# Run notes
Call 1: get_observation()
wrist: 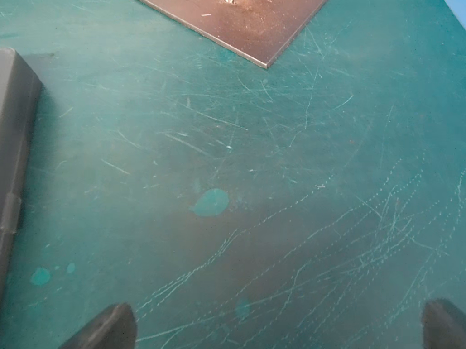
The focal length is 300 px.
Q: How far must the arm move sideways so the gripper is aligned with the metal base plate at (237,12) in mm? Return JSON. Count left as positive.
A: {"left_mm": 32}
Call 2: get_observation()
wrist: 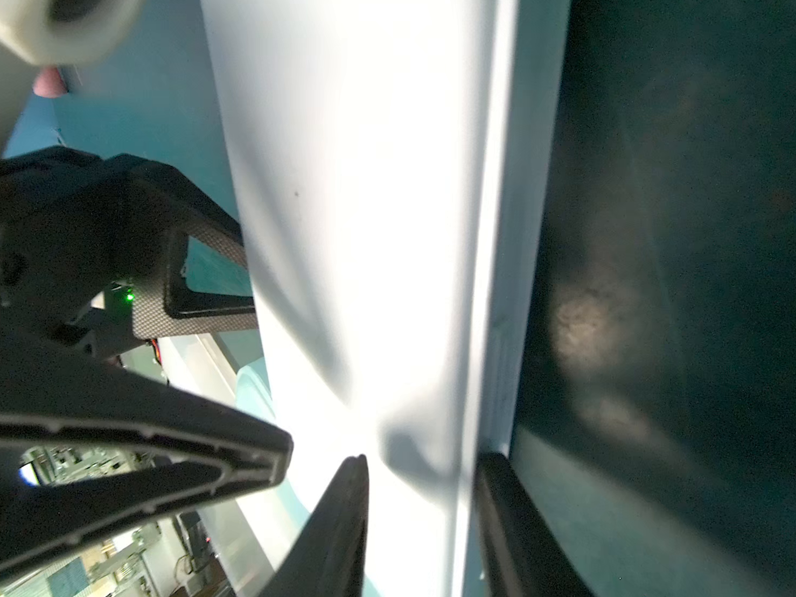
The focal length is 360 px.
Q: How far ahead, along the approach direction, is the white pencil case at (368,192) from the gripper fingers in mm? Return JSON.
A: {"result_mm": 10}
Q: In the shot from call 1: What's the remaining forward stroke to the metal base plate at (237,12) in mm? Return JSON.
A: {"result_mm": 220}
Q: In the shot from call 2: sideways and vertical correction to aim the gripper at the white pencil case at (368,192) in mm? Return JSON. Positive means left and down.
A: {"left_mm": 9, "down_mm": -70}
